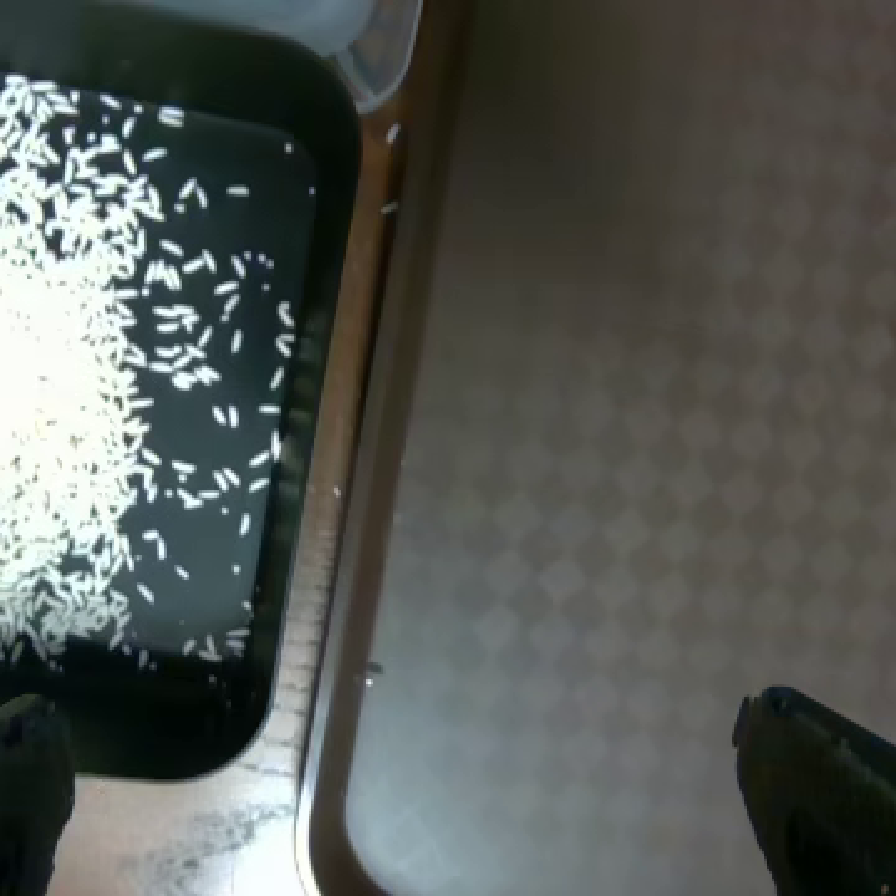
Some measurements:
Q1. Relative to the gripper, how far over to the left or right is the tray at (158, 688) in m?
A1. left by 0.071

Q2. Along the approach direction, how far must the gripper still advance to reach the tray at (158, 688) in m?
A2. 0.113

